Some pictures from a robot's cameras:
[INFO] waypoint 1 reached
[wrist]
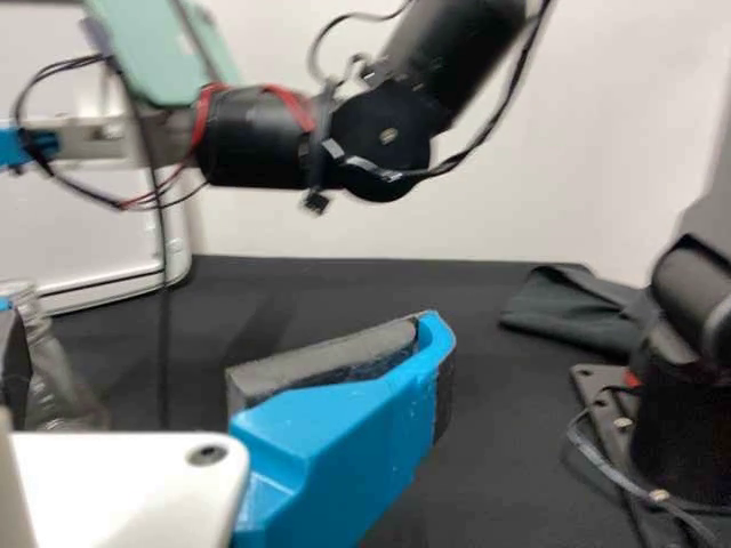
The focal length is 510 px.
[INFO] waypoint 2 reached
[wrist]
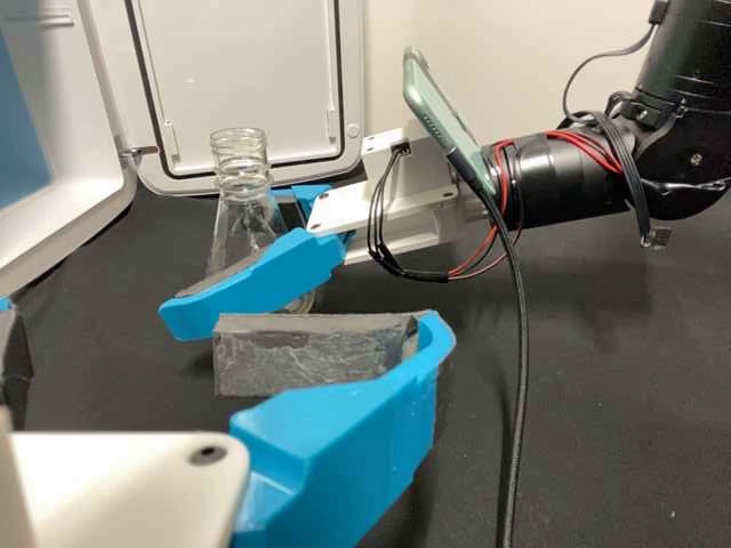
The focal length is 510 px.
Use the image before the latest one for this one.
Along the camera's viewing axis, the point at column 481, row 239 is 74.3 cm out.
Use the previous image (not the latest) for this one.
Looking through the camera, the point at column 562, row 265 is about 73.8 cm away.
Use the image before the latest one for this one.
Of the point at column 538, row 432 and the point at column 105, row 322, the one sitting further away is the point at column 105, row 322.
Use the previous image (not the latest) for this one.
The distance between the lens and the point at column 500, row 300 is 62.2 cm.
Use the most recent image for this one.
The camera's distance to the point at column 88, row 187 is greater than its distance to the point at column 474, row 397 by 24.8 cm.
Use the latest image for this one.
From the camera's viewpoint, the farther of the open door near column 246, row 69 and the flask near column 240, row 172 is the open door.
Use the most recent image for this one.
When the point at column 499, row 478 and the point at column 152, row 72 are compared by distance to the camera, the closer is the point at column 499, row 478.
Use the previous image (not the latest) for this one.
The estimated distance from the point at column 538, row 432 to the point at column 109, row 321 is 47.4 cm.
